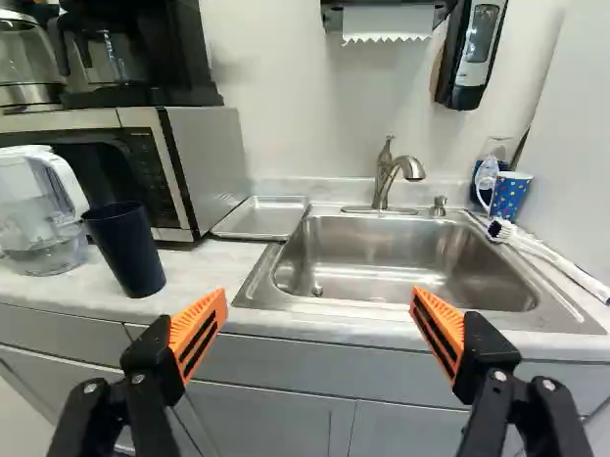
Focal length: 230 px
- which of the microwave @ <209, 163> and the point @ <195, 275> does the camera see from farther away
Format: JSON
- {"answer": "microwave"}
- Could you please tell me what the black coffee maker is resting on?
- The black coffee maker is on top of the microwave.
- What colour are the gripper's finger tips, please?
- Orange and black
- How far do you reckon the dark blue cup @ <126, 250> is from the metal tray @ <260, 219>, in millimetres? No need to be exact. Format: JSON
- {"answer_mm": 337}
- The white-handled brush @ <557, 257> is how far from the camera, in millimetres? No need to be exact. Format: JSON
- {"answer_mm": 437}
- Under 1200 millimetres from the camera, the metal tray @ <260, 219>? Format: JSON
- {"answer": true}
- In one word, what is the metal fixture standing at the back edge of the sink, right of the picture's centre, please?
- Faucet
